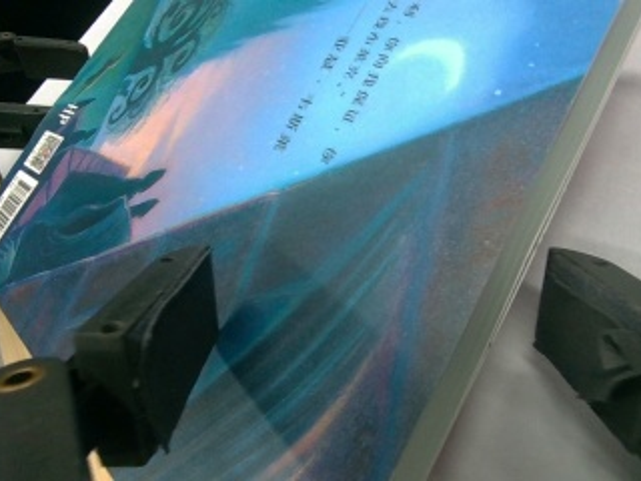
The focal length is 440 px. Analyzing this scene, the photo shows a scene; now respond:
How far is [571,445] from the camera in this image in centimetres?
9.6

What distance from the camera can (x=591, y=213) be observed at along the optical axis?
11.3cm

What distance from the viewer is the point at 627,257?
0.104 m

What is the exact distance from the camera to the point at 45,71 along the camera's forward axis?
285 millimetres

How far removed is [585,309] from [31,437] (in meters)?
0.084

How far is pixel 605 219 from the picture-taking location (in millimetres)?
111

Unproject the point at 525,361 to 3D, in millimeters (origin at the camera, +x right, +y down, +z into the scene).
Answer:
(52, 31, 108)

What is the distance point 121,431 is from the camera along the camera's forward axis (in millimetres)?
67

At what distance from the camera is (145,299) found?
0.242ft

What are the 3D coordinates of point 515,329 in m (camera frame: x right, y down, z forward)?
(0.051, 0.023, 0.112)

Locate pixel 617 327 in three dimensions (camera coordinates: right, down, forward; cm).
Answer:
(4.7, 1.4, 6.6)

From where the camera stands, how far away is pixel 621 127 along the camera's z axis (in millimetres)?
118

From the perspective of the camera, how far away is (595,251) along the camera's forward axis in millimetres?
109
